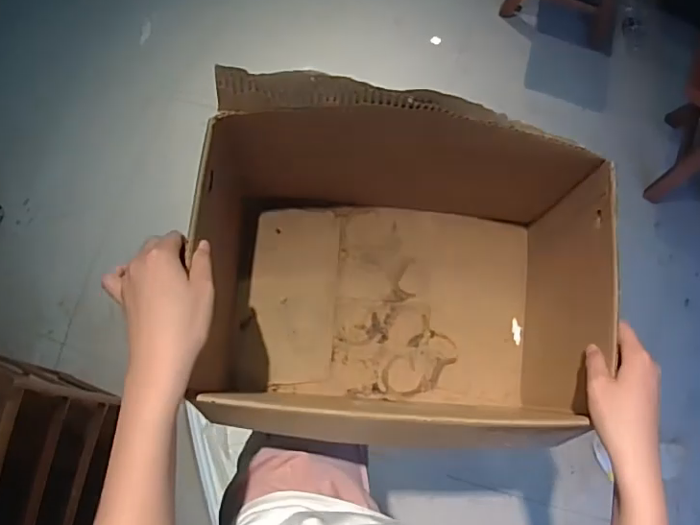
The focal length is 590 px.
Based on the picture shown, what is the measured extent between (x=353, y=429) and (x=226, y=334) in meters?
0.222

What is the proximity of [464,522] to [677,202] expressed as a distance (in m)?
1.191

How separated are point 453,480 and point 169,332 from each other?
124.9 centimetres

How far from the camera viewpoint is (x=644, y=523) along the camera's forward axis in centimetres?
37.1

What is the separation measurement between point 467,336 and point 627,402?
27.5 centimetres

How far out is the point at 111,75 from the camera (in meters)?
1.788

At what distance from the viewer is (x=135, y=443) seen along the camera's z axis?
0.388 meters

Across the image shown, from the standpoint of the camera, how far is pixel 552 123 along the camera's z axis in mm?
1767

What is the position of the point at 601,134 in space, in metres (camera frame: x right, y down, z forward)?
(0.805, -0.440, 1.774)

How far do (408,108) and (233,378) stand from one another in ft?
1.157

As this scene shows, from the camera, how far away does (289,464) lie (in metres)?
0.644

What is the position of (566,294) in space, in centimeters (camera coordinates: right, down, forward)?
(22.1, 2.9, 57.5)

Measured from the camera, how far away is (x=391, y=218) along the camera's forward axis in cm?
69.8

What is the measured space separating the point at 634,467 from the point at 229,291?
0.456 metres

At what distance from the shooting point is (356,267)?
0.684 meters

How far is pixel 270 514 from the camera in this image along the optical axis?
577 mm

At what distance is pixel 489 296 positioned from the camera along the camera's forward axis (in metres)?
0.681

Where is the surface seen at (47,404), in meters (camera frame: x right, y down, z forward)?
(-0.555, 0.237, 0.949)
